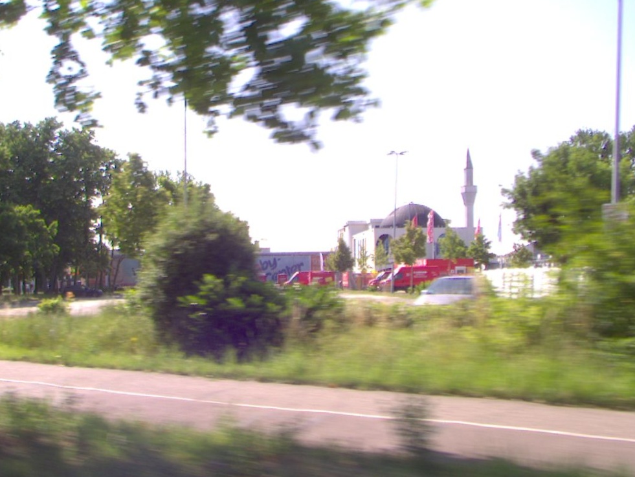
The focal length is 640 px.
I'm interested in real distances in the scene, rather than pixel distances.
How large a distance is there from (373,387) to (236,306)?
135 inches

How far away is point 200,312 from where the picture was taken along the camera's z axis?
12.6 meters

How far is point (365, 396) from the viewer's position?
8.89 m

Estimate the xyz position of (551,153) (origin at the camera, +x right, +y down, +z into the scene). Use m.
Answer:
(10.32, -3.55, 30.14)

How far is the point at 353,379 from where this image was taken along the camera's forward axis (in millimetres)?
9625

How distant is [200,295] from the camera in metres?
12.4

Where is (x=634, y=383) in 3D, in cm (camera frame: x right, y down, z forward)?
(388, 175, 822)

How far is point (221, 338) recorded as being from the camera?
470 inches

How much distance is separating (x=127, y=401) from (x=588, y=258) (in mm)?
6990

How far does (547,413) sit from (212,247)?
7.55 meters

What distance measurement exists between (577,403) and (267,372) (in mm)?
4622

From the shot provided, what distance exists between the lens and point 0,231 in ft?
166

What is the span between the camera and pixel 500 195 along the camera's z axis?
31498mm

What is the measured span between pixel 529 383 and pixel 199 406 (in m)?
4.45

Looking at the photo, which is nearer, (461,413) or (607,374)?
(461,413)

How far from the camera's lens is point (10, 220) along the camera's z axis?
50785mm

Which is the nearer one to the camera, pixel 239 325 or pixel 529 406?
pixel 529 406

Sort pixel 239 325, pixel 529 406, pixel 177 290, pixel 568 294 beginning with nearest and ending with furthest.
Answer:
pixel 529 406, pixel 568 294, pixel 239 325, pixel 177 290

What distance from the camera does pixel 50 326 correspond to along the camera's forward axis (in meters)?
14.6

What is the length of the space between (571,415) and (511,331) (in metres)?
2.94

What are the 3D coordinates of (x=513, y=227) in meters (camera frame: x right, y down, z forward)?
(9.20, -0.42, 31.51)

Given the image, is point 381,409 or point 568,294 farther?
point 568,294

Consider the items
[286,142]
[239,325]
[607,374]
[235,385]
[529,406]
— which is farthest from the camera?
[239,325]
